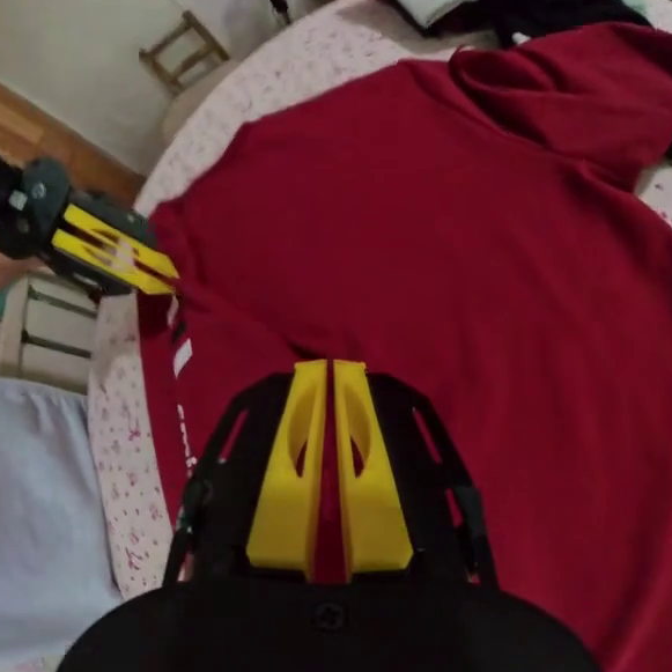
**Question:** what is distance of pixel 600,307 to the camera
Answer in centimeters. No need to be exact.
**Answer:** 16 cm

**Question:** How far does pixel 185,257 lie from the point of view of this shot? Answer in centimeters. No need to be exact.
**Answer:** 32 cm

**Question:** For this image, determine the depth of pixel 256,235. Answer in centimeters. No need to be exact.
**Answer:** 29 cm

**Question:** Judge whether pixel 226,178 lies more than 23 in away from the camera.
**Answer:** No

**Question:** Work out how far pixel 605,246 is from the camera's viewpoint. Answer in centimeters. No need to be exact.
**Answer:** 16 cm

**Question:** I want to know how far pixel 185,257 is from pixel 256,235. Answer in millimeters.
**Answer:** 92 mm

